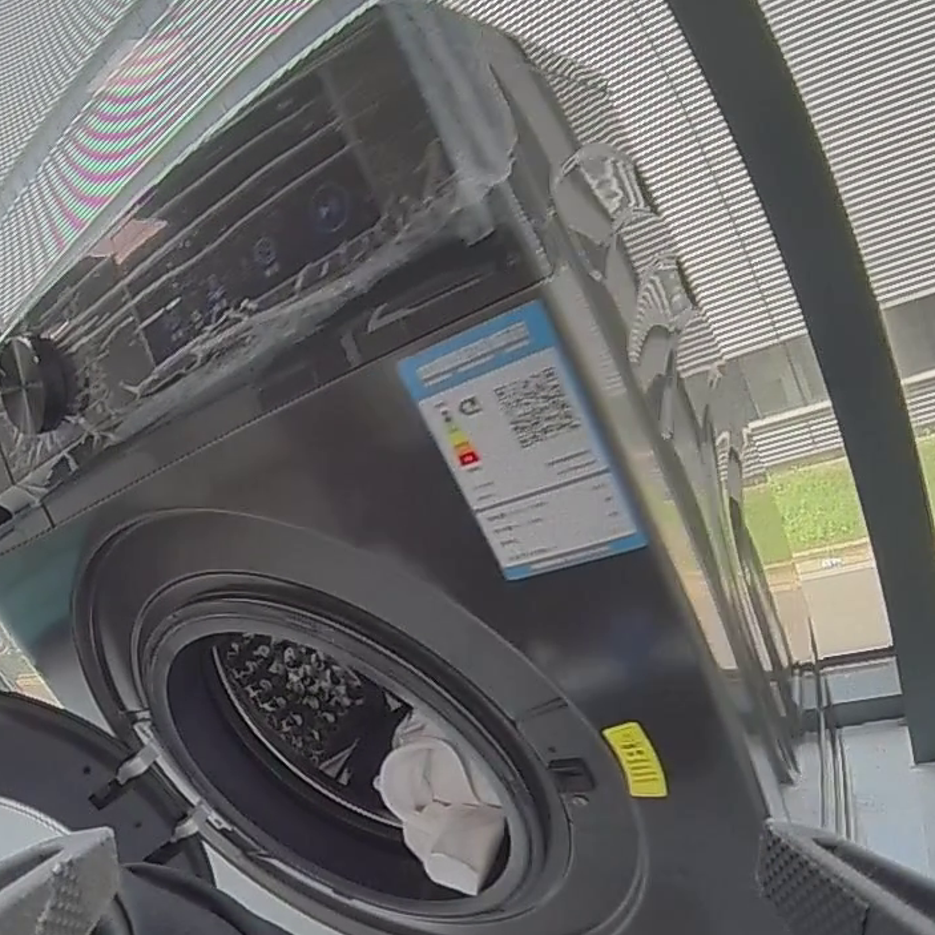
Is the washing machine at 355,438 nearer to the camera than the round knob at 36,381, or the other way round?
washing machine
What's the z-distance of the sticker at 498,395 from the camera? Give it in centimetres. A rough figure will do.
27
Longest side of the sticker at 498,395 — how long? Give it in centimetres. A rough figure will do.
11
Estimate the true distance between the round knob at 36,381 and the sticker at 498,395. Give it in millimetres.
269
